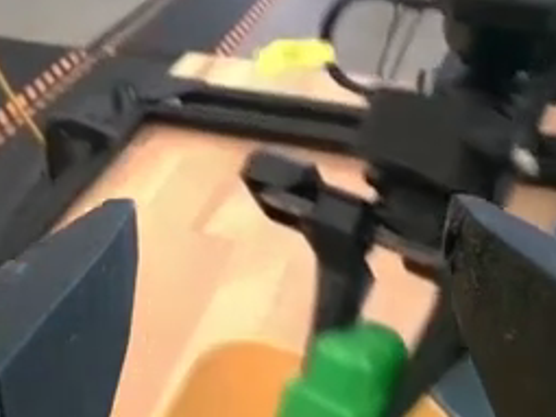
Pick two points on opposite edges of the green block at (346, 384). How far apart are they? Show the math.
Actual size ≈ 3.7 cm
Edges: (309, 367), (386, 403)
Apparent size = sqrt((386 - 309)^2 + (403 - 367)^2) = 85 px
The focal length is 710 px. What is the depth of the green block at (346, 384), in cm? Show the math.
Depth = focal length * actual size / apparent size = 710 * 3.7 / 85 = 30.9 cm
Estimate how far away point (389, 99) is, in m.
0.292
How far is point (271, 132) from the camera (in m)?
0.735
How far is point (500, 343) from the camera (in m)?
0.089
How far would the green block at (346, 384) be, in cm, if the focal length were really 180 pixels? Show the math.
Depth = focal length * actual size / apparent size = 180 * 3.7 / 85 = 7.8 cm
